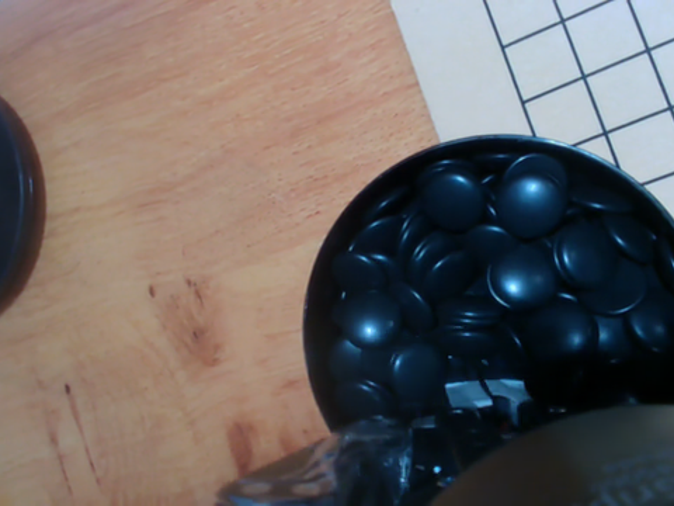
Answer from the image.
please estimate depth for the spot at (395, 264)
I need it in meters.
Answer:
0.222 meters.
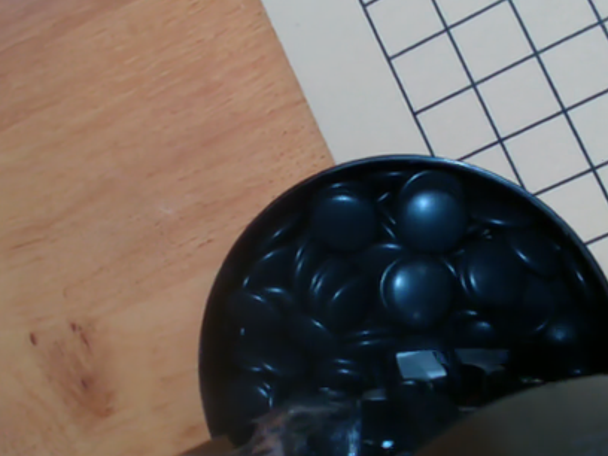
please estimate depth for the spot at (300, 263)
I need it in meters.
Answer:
0.219 meters.
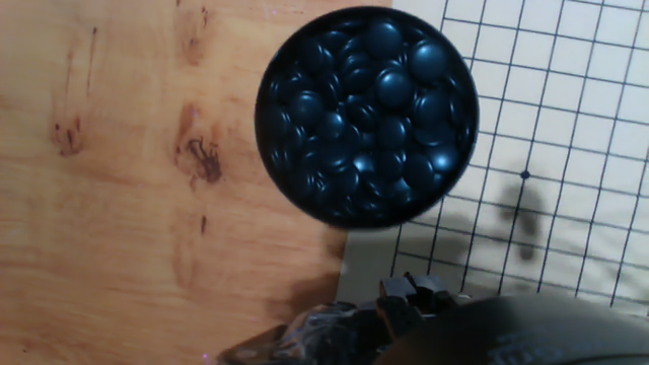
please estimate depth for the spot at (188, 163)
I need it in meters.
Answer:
0.329 meters.
